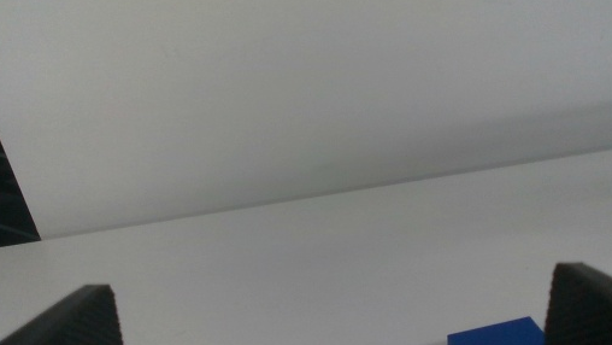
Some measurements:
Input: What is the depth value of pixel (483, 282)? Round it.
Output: 0.42 metres.
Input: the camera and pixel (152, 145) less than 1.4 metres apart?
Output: Yes.
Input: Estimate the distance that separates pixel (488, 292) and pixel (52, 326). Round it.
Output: 0.37 metres.
